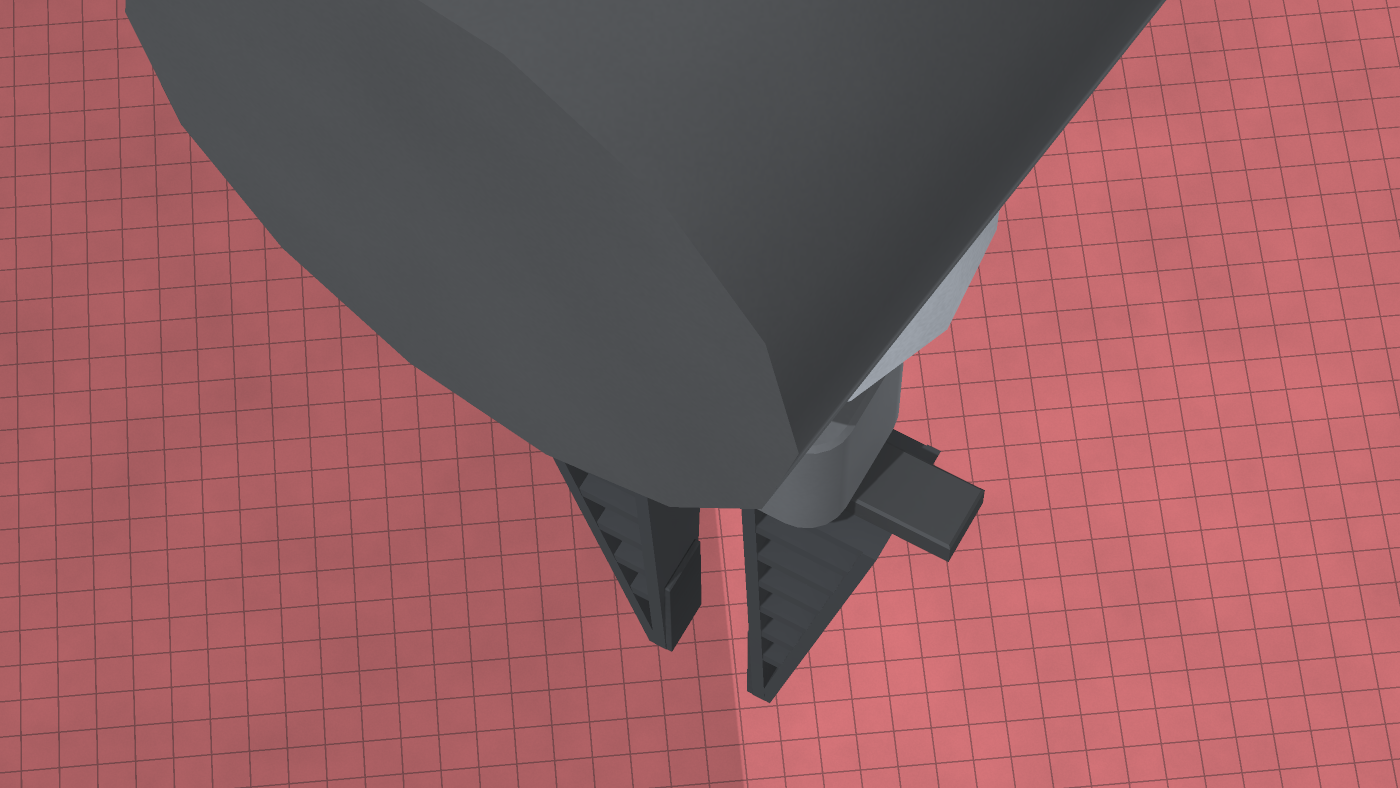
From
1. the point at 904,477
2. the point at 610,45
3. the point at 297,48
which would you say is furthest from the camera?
the point at 904,477

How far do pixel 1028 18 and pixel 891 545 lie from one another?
1408 millimetres

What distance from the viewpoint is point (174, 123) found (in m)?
1.949

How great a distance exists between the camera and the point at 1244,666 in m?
1.811

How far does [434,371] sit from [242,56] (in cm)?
6.5

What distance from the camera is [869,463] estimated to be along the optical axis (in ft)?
1.944

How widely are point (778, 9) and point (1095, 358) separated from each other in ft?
4.874

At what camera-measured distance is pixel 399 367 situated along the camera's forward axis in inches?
74.17

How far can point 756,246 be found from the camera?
16.38 inches

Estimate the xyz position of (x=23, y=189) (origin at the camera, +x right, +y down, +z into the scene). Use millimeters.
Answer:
(-368, -111, 1931)

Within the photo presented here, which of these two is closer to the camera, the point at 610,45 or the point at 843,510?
the point at 610,45

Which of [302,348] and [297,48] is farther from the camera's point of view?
[302,348]

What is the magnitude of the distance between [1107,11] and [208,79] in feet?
0.387

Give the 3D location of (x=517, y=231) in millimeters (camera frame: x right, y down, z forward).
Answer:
(-23, -20, 441)

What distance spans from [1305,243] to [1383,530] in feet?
0.562

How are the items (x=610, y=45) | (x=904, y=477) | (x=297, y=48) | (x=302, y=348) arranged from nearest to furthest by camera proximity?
(x=610, y=45), (x=297, y=48), (x=904, y=477), (x=302, y=348)

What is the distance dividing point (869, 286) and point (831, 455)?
5.28 inches

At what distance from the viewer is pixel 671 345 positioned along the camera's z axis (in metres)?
0.438

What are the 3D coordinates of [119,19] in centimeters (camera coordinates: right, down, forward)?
(-32.3, -20.9, 197.8)

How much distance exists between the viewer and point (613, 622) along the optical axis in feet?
5.973

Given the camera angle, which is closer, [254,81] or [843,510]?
[254,81]

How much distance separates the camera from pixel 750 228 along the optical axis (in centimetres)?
41.5

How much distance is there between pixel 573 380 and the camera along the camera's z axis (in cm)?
46.9
